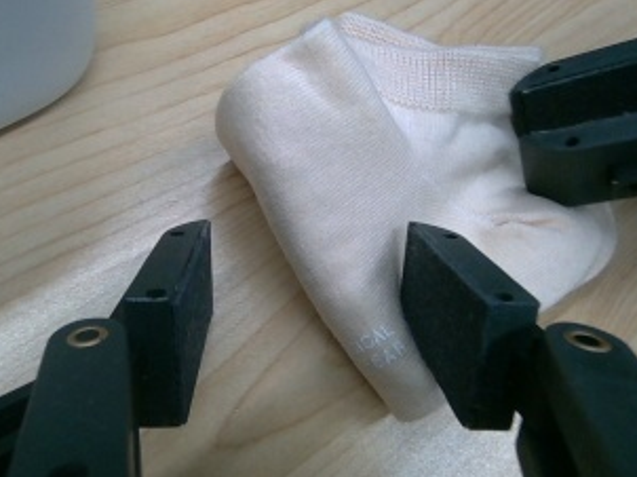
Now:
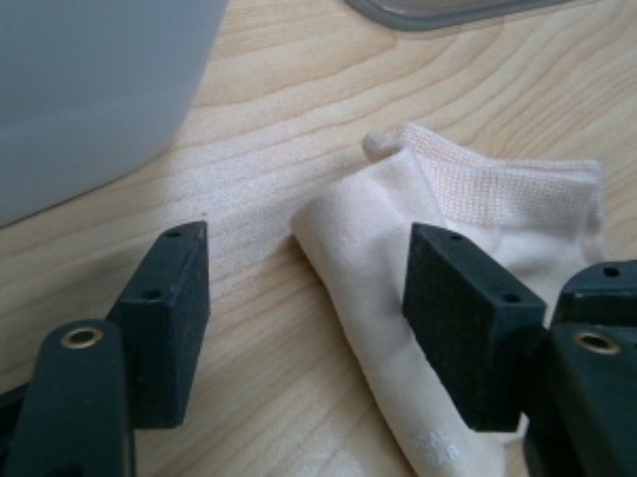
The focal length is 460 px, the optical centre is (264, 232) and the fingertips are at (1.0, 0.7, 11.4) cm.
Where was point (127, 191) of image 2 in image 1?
[40, 131]
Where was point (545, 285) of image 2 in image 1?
[506, 180]
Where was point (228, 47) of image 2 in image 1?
out of view
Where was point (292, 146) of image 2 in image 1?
[222, 71]
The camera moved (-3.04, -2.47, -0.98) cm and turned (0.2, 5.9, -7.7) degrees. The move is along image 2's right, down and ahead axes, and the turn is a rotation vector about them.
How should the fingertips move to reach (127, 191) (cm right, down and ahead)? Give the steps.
Match in image 1: (40, 131)
Lens distortion: small
Without the rotation = (40, 131) rotated by (-0.2, -5.9, 7.7) degrees = (-5, 93)
Parallax in x = -5 - 127 = -132 px
Pixels from centre = -5 - 264 = -269 px
Depth = (focal length * move right - pixels from centre * move ahead) / parallax = (460 * (-3.04) - (-269) * (-0.98)) / (-132) = (-1398.4 - 263.62) / (-132) = -1662.02 / (-132) = 12.6 cm
Right of the camera = (x - centre x) * depth / focal length = (127 - 264) * 12.6 / 460 = -3.8 cm
Down from the camera = (y - centre y) * depth / focal length = (191 - 232) * 12.6 / 460 = -1.1 cm
From the fingertips = (right, down, depth) - fingertips = (-3.8, -1.1, 12.6) - (1.0, 0.7, 11.4) = (-4.8, -1.8, 1.2) cm
Is that point where the fingertips would close? no
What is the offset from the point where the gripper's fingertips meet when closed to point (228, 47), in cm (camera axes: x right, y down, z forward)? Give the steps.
Match in image 1: out of view, so can't triangulate
Estimated depth ~ 16.5 cm
Right of the camera = (x - centre x) * depth / focal length = (228 - 264) * 16.5 / 460 = -1.3 cm
Down from the camera = (y - centre y) * depth / focal length = (47 - 232) * 16.5 / 460 = -6.6 cm
From the fingertips = (right, down, depth) - fingertips = (-1.3, -6.6, 16.5) - (1.0, 0.7, 11.4) = (-2.3, -7.3, 5.1) cm
Is that point where the fingertips would close? no
